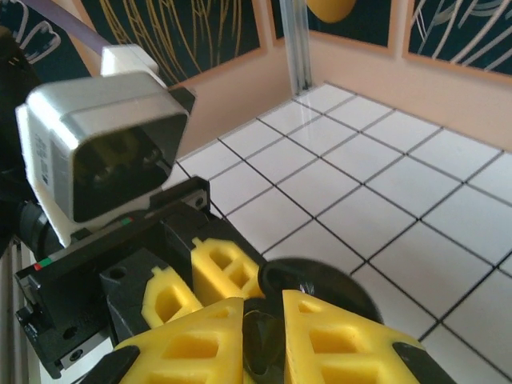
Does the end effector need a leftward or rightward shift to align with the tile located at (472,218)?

right

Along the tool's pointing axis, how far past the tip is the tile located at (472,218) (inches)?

roughly 11.4 inches

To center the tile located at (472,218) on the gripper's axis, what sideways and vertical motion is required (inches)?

11.1 inches to the right and 5.4 inches down

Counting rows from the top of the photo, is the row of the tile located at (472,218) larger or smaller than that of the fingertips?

smaller

